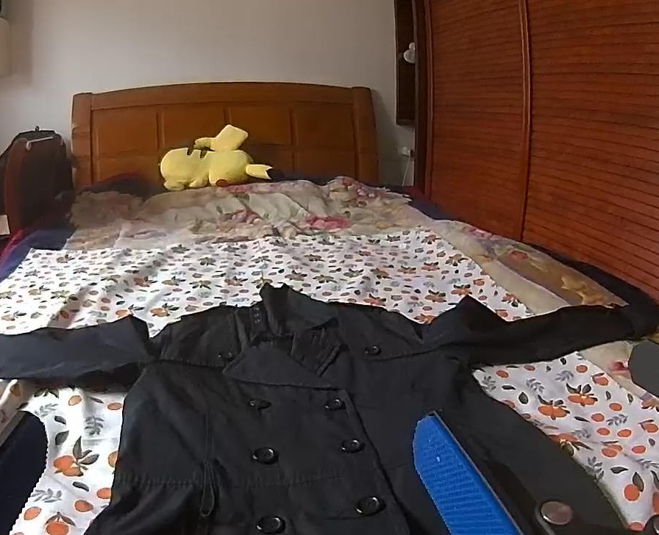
i need the depth for the point at <296, 192>
Give it in meters. Digits only.

1.81

Please give distance of the point at <8, 211> from the point at <296, 192>. Give it in meters. Digits only.

1.09

Find the depth of the point at <8, 211>. Give it in meters. Digits only.

1.16

What's the camera's distance to the point at <542, 171> in meters? Digits only.

1.24

Distance of the point at <530, 387> from camera < 1 m? Return a boolean.

true

Could you check if the point at <460, 109> is closer to the camera than 4 m? Return a boolean.

true

Say which is more distant from the camera: the point at <76, 48> or the point at <149, 372>.

point at <76, 48>

